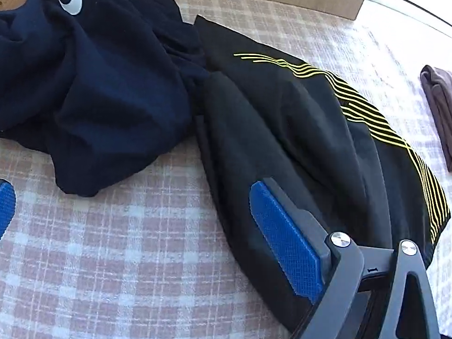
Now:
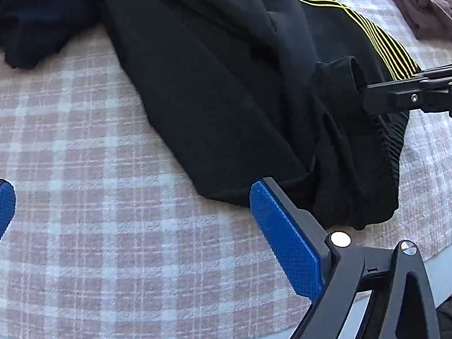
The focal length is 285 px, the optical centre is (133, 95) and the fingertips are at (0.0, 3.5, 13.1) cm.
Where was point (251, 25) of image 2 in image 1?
[344, 179]
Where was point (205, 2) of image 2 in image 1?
[299, 140]
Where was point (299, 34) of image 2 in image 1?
[378, 187]
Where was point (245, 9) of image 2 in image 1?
[341, 158]
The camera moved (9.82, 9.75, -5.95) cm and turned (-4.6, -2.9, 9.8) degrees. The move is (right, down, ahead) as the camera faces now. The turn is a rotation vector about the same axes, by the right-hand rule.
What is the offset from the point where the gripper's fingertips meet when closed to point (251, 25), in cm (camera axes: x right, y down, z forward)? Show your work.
Same point in image 1: (344, 179)
Lens distortion: too large to triangulate
Estimated depth ~ 25.8 cm
Right of the camera ~ 11.6 cm
Down from the camera ~ -6.9 cm
From the fingertips = (right, down, depth) - fingertips = (11.6, -6.9, 25.8) - (0.0, 3.5, 13.1) = (11.6, -10.4, 12.7) cm
Between the fingers? no
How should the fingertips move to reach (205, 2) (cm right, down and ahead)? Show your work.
Same point in image 1: (299, 140)
Lens distortion: too large to triangulate
Estimated depth ~ 28.9 cm
Right of the camera ~ 7.8 cm
Down from the camera ~ -10.0 cm
From the fingertips = (right, down, depth) - fingertips = (7.8, -10.0, 28.9) - (0.0, 3.5, 13.1) = (7.8, -13.5, 15.8) cm
Between the fingers? no
